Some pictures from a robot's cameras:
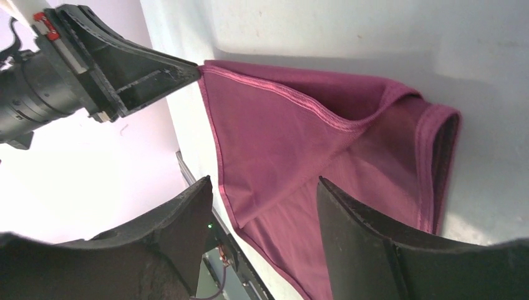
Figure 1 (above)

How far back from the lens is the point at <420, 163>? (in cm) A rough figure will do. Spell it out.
eleven centimetres

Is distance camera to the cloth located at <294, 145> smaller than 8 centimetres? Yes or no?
no

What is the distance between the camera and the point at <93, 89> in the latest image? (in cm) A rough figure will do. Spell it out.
twenty-four centimetres

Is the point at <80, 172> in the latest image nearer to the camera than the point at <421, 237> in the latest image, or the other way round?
the point at <421, 237> in the latest image

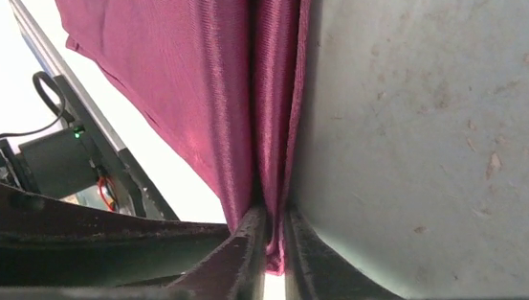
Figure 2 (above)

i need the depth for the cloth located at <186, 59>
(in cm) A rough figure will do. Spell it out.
seventeen centimetres

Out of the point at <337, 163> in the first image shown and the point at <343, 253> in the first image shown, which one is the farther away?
the point at <337, 163> in the first image shown

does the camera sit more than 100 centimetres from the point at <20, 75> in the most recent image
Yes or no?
no

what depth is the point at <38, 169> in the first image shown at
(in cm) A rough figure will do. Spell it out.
sixty-four centimetres

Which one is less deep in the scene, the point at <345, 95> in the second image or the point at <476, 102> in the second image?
the point at <476, 102> in the second image

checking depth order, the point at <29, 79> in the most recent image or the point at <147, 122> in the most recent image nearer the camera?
the point at <147, 122> in the most recent image

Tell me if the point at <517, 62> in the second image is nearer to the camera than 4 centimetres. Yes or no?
no

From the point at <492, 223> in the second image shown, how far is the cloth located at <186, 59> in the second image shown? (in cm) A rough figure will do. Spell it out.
thirteen centimetres

